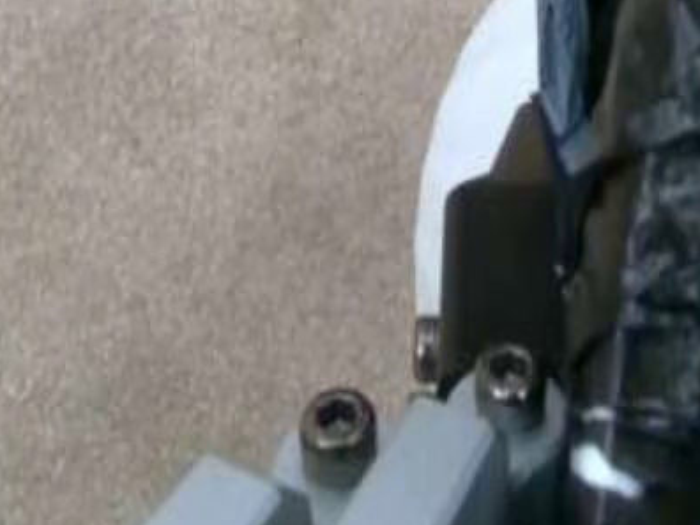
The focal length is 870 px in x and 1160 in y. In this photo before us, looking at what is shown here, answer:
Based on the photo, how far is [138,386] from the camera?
48.0 centimetres

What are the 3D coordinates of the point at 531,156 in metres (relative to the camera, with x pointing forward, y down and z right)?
(0.122, -0.011, 0.026)

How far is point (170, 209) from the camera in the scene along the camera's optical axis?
1.664ft

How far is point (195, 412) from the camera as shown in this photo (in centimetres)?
48.4

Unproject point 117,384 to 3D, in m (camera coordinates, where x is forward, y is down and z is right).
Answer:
(0.477, 0.046, -0.117)

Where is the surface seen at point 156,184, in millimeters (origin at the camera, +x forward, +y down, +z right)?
(508, -34, -106)

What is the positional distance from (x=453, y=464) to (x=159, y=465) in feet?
1.326

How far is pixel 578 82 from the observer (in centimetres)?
11.2

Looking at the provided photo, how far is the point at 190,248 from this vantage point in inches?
19.87

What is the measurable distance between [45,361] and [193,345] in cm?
7.2

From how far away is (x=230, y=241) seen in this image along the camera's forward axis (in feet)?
1.679

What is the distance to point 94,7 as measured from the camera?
0.525 m

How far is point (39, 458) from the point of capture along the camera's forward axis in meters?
0.460

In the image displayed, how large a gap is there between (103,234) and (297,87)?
132 mm

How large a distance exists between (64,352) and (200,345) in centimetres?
6.7

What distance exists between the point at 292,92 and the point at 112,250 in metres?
0.128

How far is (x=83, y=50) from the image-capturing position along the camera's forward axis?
0.516 metres
